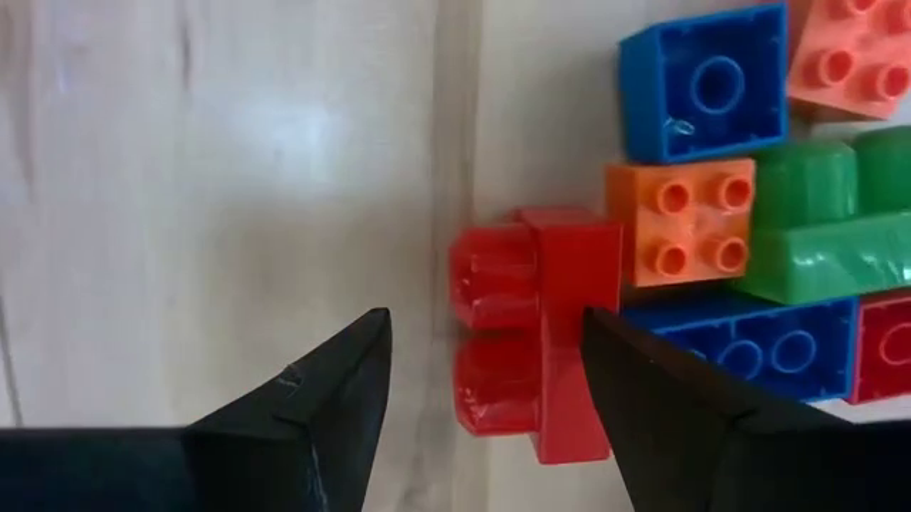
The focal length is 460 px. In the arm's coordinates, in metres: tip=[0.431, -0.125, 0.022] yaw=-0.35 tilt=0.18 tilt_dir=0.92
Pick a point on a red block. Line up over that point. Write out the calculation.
Red block: pixel (534, 334)
Going straight down, the gripper lands at: (494, 320)
Offset right in the picture: about 0.011 m
Offset up in the picture: about -0.004 m
Picture right, in the arm's axes = (cos(yaw), sin(yaw)) = (cos(-0.35), sin(-0.35)) = (0.939, -0.343)
Picture up, in the arm's axes = (-sin(yaw), cos(yaw)) = (0.343, 0.939)
Move = offset right * picture right + offset up * picture up = 0.011 * (0.939, -0.343) + (-0.004) * (0.343, 0.939) = (0.009, -0.008) m
New position = tip + move = (0.431, -0.125) + (0.009, -0.008) = (0.440, -0.133) m
Length of the move = sqrt(0.009^2 + (-0.008)^2) = 0.012 m
Lined up already (within 0.02 m)? 0.012 < 0.02, so yes
